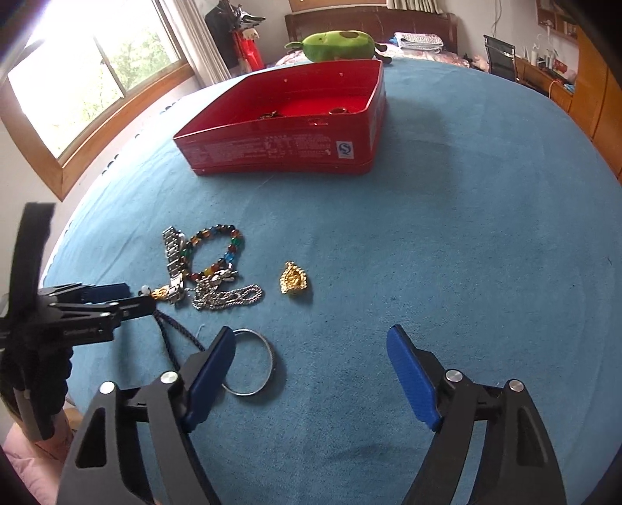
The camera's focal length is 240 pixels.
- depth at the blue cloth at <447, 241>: 16.8 cm
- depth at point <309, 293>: 17.4 cm
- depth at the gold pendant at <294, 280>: 17.7 cm
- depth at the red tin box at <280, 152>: 22.4 cm
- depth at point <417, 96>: 29.6 cm
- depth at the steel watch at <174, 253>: 21.8 cm
